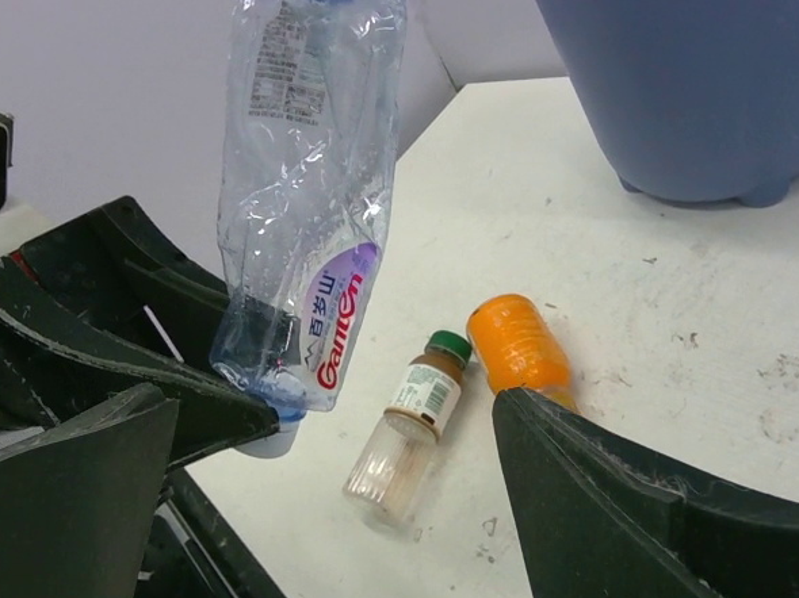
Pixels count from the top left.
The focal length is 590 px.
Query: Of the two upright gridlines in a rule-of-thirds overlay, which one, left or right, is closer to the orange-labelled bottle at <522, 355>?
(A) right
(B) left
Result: A
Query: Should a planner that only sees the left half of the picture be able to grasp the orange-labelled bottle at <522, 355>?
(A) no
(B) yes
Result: A
